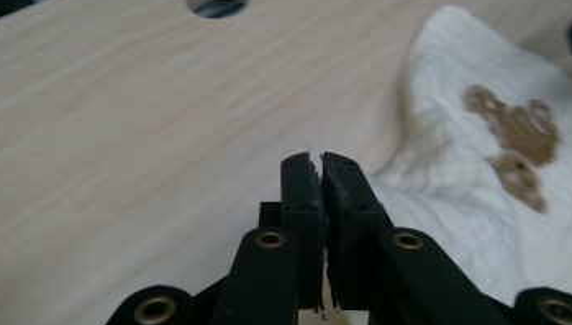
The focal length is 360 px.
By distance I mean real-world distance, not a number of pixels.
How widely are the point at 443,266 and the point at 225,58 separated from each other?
0.706 ft

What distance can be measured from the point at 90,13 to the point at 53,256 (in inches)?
7.32

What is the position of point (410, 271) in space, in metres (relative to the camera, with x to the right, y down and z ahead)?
(0.022, 0.020, 0.064)

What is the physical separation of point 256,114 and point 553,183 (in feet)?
0.584

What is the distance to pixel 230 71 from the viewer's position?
0.241 metres

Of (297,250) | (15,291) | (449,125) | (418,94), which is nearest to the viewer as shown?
(297,250)

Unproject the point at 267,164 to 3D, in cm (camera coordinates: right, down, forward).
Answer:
(-1.0, 0.1, 20.6)

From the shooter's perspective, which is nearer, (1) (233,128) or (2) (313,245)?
(2) (313,245)

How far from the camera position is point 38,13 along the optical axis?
267 mm

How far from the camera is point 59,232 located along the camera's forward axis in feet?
0.605

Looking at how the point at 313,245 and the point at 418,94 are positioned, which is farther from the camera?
the point at 418,94

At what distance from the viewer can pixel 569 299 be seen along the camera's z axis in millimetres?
59

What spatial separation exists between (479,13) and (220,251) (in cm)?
26.2

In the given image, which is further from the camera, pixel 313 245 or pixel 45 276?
pixel 45 276

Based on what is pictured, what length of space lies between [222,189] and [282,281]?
5.53 inches

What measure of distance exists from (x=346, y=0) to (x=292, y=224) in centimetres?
25.0

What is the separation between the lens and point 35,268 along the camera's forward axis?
0.175m

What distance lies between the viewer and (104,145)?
21.0 centimetres

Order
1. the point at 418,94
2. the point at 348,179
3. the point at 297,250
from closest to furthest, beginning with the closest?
the point at 297,250 → the point at 348,179 → the point at 418,94

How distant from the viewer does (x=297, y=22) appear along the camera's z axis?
0.876 ft

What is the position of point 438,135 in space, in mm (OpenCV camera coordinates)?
(88, -16, 205)

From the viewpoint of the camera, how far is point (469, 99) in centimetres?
23.2

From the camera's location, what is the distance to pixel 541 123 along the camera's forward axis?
223 millimetres
